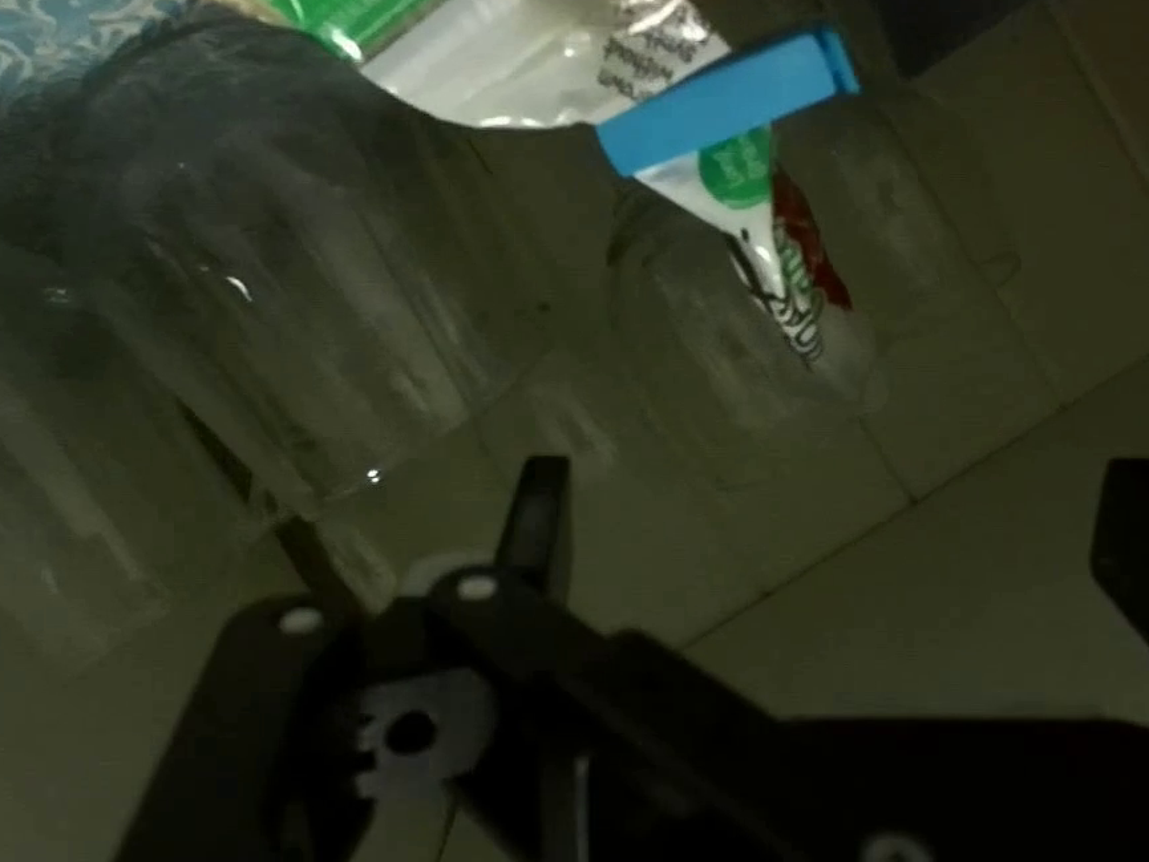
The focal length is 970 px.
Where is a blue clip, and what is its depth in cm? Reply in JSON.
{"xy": [775, 80], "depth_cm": 19.6}
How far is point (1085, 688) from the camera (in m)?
0.321
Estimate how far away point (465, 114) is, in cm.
19.7
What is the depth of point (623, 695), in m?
0.089
